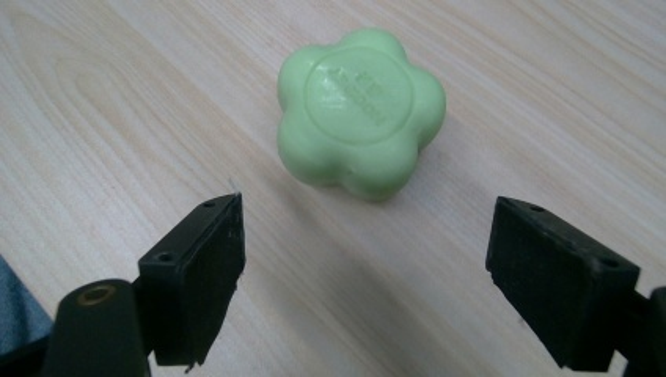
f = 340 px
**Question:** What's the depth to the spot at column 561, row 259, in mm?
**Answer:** 70

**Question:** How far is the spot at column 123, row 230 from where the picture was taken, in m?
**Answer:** 0.145

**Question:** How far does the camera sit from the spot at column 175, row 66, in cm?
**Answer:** 16.4

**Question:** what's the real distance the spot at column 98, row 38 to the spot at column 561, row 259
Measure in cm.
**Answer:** 21.0

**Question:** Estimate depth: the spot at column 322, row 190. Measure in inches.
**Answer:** 5.9

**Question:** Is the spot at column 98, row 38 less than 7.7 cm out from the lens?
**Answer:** No

